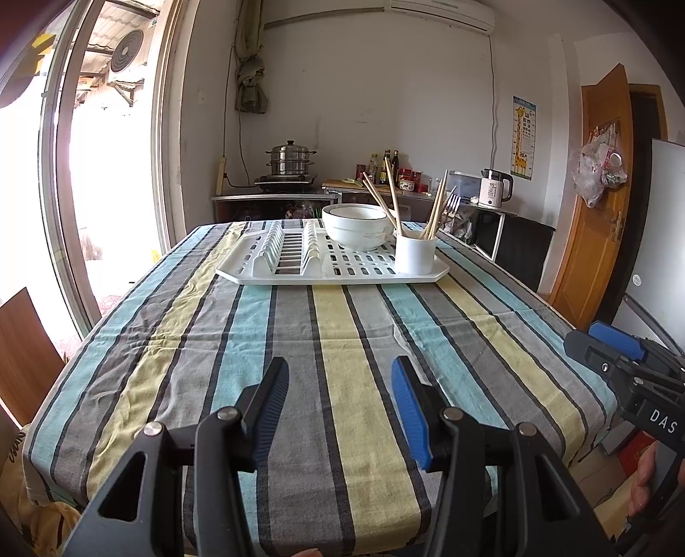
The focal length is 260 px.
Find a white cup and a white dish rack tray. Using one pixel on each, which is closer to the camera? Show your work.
White cup: at (415, 254), depth ~ 40.6 cm
White dish rack tray: at (274, 256), depth ~ 45.0 cm
Depths: 40.6 < 45.0
Closer: white cup
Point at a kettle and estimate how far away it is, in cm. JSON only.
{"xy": [491, 196], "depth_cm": 128.2}
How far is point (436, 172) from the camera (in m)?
1.636
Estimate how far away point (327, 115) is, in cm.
151.2
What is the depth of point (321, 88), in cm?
141.5
